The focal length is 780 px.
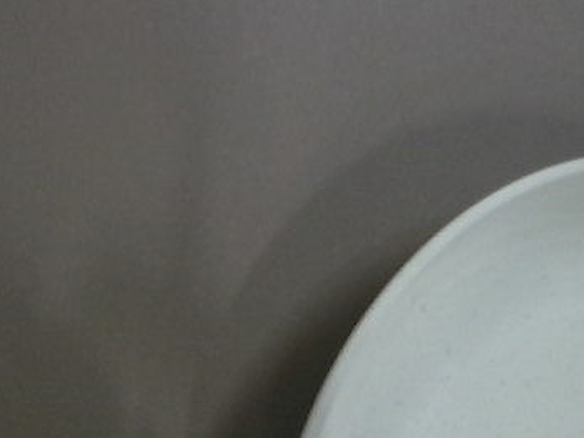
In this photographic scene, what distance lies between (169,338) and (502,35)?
0.399 feet

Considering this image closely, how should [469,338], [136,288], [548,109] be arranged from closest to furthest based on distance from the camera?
1. [136,288]
2. [469,338]
3. [548,109]

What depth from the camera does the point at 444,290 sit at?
186mm

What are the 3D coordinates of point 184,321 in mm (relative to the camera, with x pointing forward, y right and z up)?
(174, -24, -23)

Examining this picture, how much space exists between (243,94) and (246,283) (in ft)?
0.147

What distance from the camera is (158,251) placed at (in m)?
0.173

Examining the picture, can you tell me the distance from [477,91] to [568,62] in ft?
0.106

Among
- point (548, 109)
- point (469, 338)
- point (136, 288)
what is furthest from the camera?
point (548, 109)

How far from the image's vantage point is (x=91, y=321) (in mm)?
166

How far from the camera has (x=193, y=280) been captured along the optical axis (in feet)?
0.576

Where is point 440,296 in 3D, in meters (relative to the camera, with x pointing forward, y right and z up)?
(0.186, 0.035, -0.018)

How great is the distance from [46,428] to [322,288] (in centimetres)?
7.0

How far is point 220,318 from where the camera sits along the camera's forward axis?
6.97 inches

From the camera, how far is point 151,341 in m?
0.171

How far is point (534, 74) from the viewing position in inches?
8.58

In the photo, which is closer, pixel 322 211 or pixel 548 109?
pixel 322 211

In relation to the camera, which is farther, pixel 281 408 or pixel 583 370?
pixel 583 370

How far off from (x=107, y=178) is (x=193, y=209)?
0.068 ft

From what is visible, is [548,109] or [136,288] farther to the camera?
[548,109]

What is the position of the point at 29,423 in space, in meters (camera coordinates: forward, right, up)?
(0.160, -0.055, -0.043)

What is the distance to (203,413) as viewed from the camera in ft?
0.571

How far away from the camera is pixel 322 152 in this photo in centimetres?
19.1

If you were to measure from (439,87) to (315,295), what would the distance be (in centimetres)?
6.5
